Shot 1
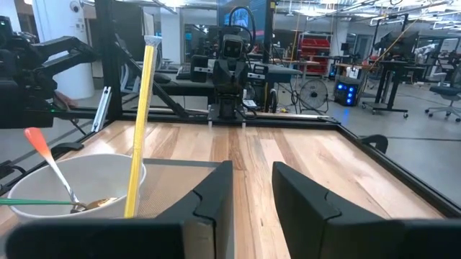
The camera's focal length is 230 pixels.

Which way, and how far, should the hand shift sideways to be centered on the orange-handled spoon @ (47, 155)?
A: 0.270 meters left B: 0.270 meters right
A

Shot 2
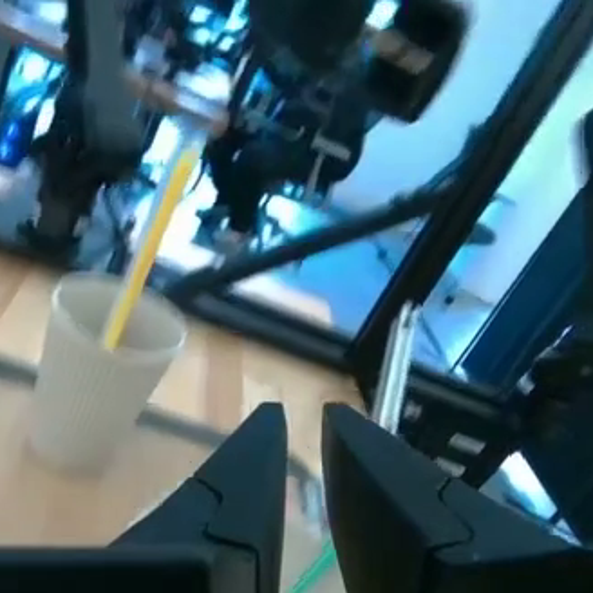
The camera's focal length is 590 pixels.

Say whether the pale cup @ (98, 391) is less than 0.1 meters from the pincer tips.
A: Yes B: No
B

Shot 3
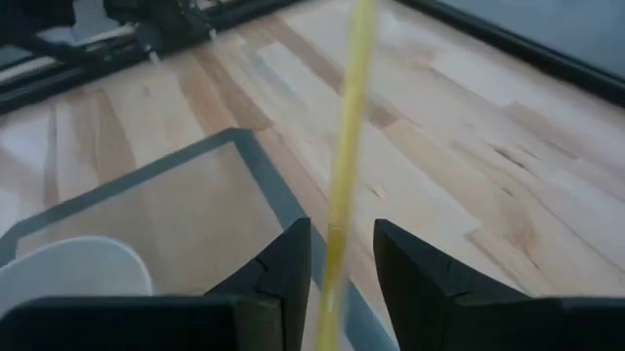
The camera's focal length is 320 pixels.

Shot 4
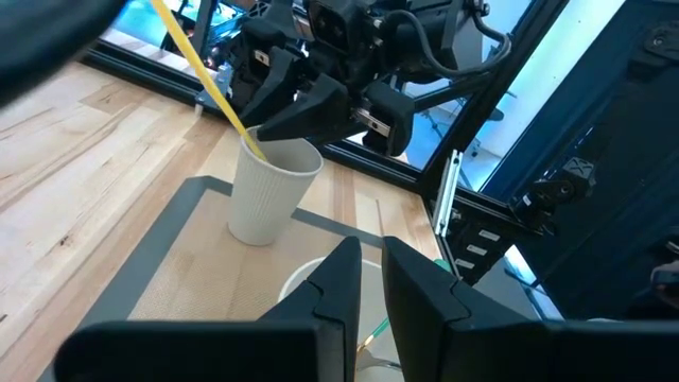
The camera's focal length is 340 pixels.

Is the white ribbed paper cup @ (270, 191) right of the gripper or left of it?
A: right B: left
B

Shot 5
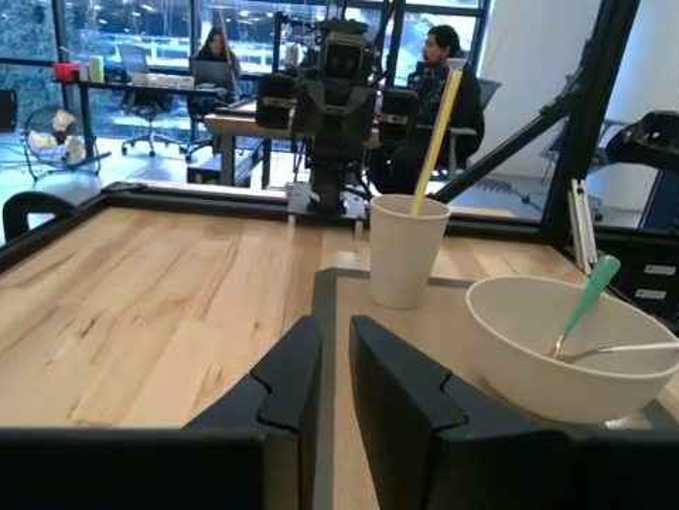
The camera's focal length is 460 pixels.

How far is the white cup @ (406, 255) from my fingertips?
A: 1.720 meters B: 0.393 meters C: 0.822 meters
B

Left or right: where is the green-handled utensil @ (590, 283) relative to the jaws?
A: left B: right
B

